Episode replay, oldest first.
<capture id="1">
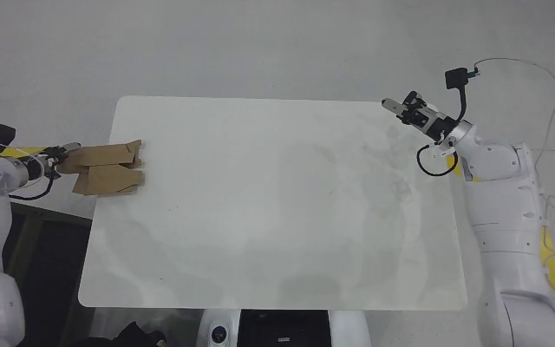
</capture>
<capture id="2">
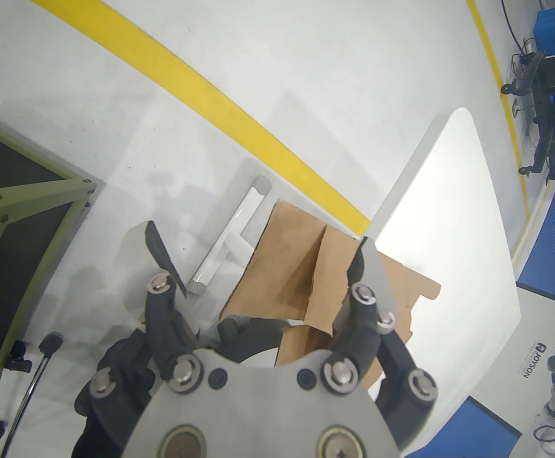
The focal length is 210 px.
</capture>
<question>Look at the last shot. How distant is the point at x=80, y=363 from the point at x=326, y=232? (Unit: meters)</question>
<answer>About 0.956 m</answer>
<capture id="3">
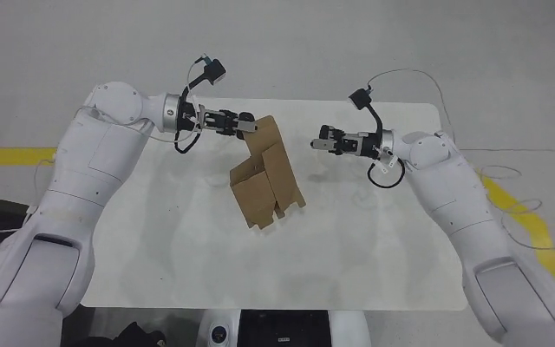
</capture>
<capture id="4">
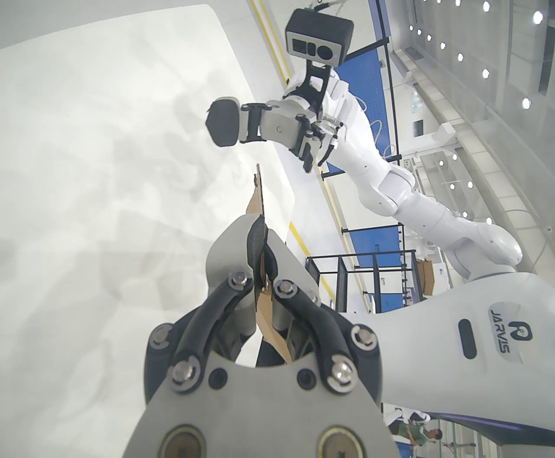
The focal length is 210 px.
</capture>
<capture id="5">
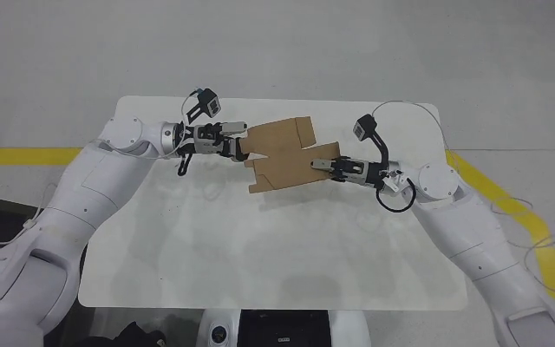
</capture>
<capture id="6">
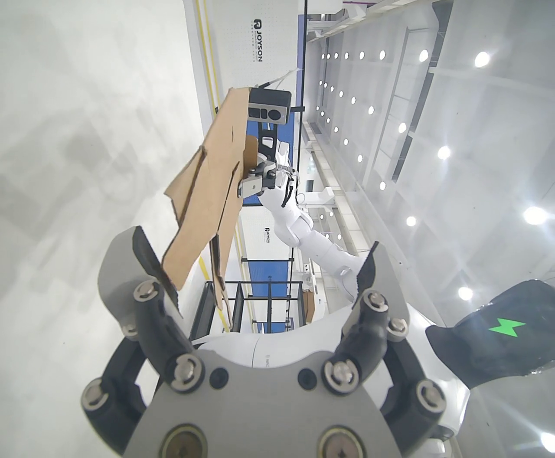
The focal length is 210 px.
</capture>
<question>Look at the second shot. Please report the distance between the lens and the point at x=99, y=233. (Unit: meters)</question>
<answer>About 0.608 m</answer>
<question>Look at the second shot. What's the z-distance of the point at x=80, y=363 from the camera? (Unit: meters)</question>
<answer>About 0.660 m</answer>
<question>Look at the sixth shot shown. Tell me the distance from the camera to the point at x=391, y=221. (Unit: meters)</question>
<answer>About 4.913 m</answer>
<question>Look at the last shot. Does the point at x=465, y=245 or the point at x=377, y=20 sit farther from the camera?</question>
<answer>The point at x=377, y=20</answer>
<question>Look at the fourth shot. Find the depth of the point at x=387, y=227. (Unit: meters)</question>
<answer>About 3.634 m</answer>
